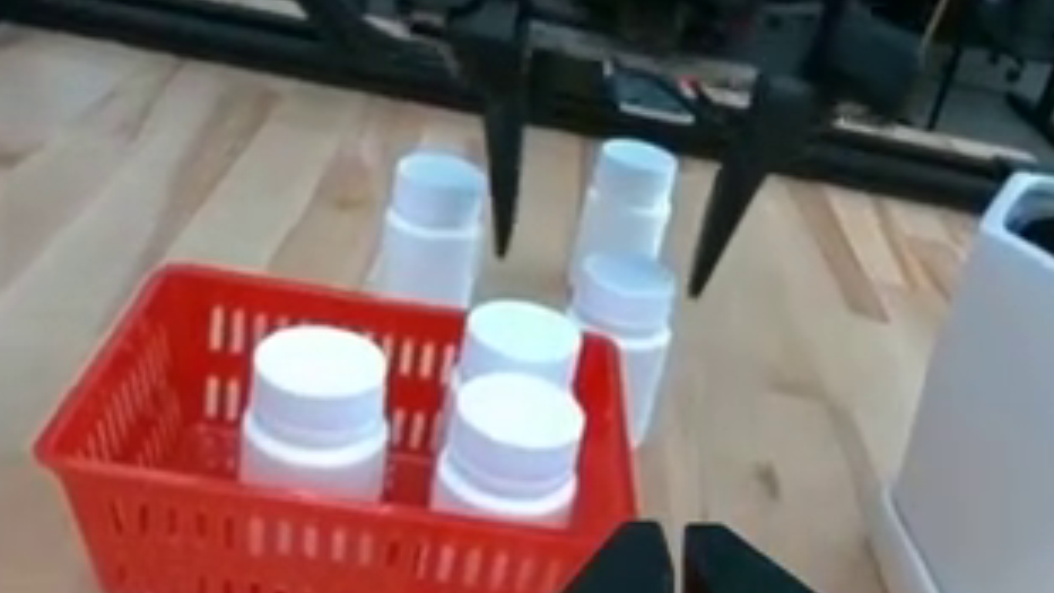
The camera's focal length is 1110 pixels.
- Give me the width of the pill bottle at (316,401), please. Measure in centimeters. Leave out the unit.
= 3.7
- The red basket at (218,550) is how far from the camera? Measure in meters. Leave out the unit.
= 0.295
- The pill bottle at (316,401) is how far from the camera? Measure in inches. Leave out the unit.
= 11.3
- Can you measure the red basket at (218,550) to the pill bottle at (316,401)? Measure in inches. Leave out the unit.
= 1.9
